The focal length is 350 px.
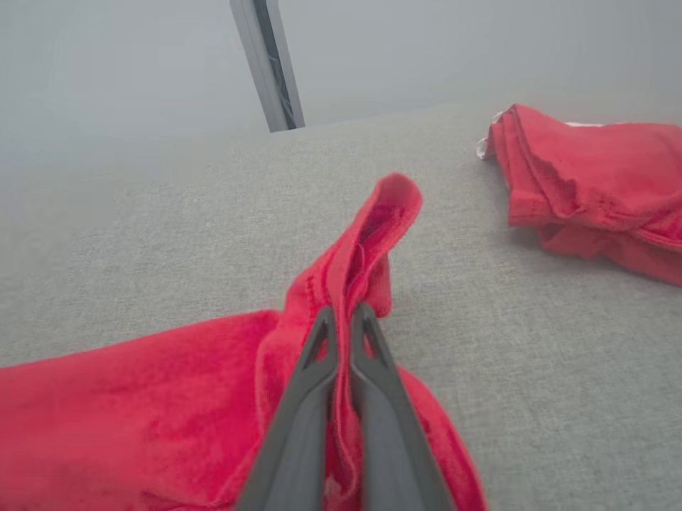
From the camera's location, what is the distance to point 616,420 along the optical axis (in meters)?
0.133

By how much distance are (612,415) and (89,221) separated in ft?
1.221

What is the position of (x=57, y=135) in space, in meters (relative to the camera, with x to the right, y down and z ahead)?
(-0.535, -0.226, 0.668)

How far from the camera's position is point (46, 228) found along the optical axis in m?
0.300

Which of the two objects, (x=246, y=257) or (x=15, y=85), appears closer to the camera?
(x=246, y=257)

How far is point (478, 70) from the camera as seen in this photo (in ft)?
2.078

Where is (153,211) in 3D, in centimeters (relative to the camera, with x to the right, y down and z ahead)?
(-15.3, -3.5, 28.9)

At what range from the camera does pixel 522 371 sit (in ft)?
0.501

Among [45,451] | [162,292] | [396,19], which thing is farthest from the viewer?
[396,19]

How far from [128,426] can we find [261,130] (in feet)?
2.065

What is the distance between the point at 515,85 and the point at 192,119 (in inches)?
23.18

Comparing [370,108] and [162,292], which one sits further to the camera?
[370,108]

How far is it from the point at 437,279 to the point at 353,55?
552 mm

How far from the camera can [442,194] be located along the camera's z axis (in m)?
0.251

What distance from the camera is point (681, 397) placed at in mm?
135

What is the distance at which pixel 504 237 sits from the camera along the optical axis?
21.3 centimetres

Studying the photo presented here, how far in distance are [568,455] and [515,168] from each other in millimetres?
154

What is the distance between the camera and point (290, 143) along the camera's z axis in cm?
36.6

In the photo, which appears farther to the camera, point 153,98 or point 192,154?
point 153,98

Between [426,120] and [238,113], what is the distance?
43.2 cm

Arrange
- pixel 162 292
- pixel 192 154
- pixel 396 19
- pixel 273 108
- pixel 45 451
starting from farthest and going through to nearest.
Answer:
pixel 273 108
pixel 396 19
pixel 192 154
pixel 162 292
pixel 45 451

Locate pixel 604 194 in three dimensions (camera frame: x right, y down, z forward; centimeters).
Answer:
(11.8, -2.8, 15.8)

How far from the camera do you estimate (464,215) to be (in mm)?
231
